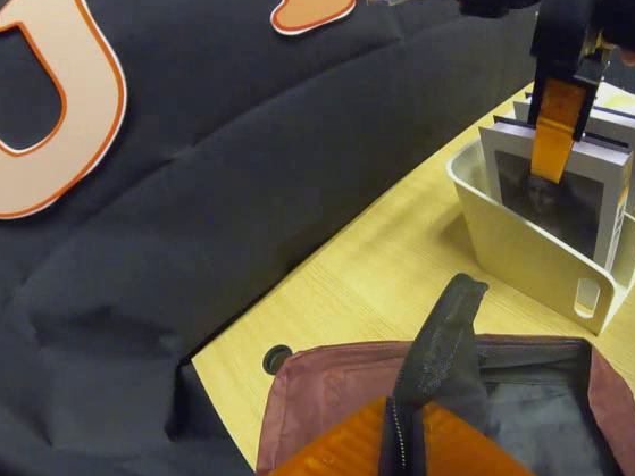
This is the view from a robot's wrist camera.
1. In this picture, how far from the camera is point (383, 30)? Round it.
roughly 44 centimetres
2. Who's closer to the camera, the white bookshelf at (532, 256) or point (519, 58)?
the white bookshelf at (532, 256)
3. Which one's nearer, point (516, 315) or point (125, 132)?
point (125, 132)
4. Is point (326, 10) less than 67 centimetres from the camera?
yes
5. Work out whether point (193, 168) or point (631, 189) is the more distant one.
point (193, 168)
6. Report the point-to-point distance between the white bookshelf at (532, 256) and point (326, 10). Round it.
roughly 42 centimetres
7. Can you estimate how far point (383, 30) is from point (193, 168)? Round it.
roughly 34 centimetres
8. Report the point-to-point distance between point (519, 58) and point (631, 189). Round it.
roughly 52 centimetres
